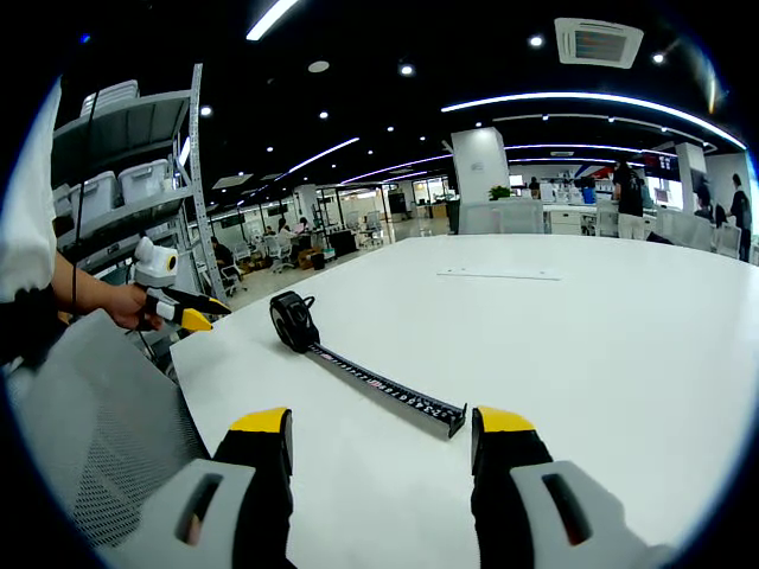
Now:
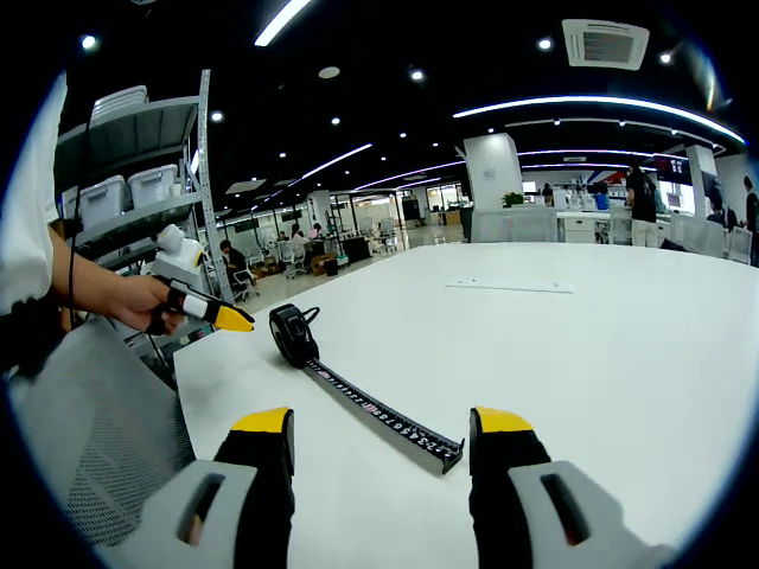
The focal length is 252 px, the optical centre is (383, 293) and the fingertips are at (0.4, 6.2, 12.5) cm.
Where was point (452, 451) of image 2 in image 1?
[457, 415]
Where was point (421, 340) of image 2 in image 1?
[417, 324]
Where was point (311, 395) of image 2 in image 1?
[314, 377]
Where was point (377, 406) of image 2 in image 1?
[382, 381]
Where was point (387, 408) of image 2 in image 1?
[391, 382]
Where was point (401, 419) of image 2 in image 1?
[405, 391]
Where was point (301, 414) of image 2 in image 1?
[307, 394]
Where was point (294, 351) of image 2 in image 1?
[296, 336]
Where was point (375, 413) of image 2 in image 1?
[380, 387]
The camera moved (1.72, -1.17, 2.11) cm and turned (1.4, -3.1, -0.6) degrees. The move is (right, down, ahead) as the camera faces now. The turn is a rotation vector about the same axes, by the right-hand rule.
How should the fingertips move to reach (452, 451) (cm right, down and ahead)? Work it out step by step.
In image 1: (457, 415)
Lens distortion: too large to triangulate
Depth by eye ≈ 15.6 cm
Right of the camera ≈ 5.2 cm
Down from the camera ≈ 11.8 cm
From the fingertips = (right, down, depth) - fingertips = (5.2, 11.8, 15.6) - (0.4, 6.2, 12.5) = (4.8, 5.6, 3.1) cm
Is that point where the fingertips would close? no
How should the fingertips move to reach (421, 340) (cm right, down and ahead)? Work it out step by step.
In image 1: (417, 324)
Lens distortion: too large to triangulate
Depth by eye ≈ 36.3 cm
Right of the camera ≈ 5.7 cm
Down from the camera ≈ 6.9 cm
From the fingertips = (right, down, depth) - fingertips = (5.7, 6.9, 36.3) - (0.4, 6.2, 12.5) = (5.3, 0.7, 23.8) cm
Is that point where the fingertips would close? no
